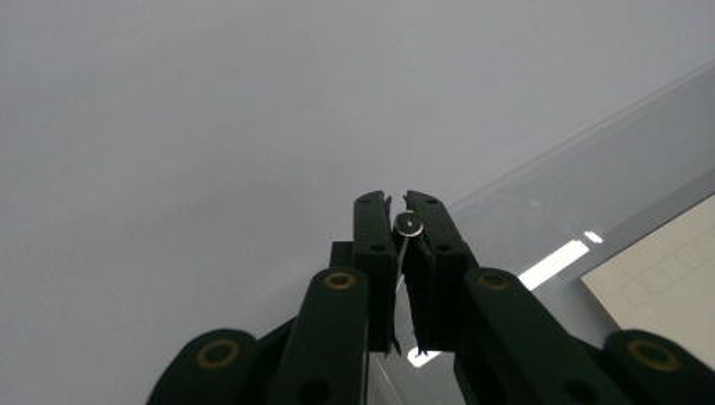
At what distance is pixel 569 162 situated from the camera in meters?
0.17

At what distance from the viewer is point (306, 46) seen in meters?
0.17

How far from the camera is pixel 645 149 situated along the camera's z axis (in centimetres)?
17.2

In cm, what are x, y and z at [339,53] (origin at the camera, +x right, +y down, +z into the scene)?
(-0.8, -6.9, 16.8)

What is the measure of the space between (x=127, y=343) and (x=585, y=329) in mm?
169

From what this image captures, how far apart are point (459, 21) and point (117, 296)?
0.627 feet

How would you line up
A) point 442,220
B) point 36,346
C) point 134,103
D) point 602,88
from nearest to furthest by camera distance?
point 442,220, point 36,346, point 134,103, point 602,88

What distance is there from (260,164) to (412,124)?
0.07m

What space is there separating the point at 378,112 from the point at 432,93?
0.03 meters

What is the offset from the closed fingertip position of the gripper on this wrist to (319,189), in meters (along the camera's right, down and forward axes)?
(-0.025, -0.013, 0.034)

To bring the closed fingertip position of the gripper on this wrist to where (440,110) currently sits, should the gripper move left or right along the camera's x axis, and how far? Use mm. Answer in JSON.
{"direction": "right", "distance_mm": 28}

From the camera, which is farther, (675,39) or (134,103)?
(675,39)

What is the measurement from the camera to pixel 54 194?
134 millimetres

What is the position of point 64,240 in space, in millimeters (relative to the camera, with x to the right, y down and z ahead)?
(-105, 13, 130)

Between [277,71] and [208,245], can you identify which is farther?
[277,71]

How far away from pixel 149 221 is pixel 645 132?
224mm

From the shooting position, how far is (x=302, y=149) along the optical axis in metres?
0.15

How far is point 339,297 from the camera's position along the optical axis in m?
0.07

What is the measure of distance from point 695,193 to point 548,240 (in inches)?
3.17

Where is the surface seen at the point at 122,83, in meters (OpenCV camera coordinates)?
(-0.098, -0.050, 0.151)

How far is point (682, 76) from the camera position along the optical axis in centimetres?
18.9

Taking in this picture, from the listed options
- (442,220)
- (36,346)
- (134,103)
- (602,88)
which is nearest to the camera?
(442,220)

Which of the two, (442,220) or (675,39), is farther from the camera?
(675,39)

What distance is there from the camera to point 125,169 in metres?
0.14

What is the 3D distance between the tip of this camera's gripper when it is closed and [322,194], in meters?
0.04

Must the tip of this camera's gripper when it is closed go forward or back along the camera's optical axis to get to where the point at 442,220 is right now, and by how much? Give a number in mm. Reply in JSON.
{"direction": "back", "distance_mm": 22}

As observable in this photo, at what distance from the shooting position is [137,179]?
0.14 meters
